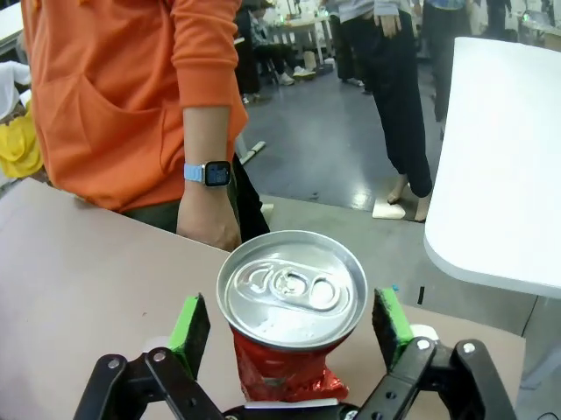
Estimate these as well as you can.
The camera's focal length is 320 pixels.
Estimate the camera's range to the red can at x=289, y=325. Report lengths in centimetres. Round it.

9 cm

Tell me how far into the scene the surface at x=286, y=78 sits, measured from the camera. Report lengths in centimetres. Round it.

392 cm

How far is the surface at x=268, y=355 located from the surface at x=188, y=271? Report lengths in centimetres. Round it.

22 cm

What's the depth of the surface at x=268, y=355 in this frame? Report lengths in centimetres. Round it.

9 cm

